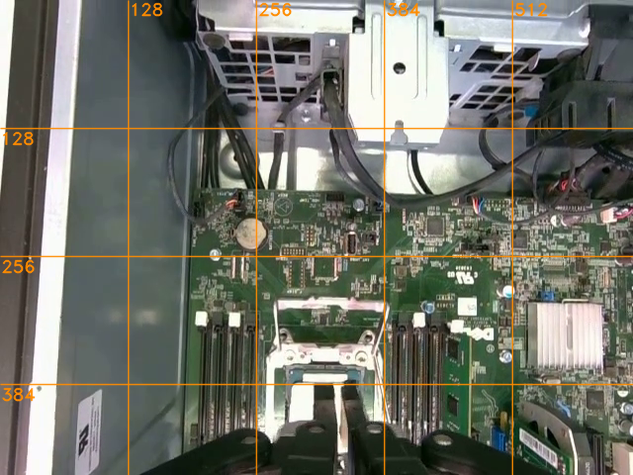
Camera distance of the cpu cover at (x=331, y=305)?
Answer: 258 millimeters
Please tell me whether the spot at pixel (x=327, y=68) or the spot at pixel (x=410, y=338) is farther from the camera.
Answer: the spot at pixel (x=410, y=338)
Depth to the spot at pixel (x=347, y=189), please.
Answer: 276 millimeters
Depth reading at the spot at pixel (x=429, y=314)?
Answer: 248 millimeters
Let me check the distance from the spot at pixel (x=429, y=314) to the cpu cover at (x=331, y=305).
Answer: 63 millimeters
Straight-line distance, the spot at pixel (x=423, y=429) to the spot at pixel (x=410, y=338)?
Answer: 59 millimeters
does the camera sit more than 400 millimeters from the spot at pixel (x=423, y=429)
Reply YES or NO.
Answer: NO
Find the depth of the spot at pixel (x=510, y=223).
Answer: 261 millimeters
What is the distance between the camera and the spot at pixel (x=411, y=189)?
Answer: 277 millimeters
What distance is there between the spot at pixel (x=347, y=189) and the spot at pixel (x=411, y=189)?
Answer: 46 millimeters
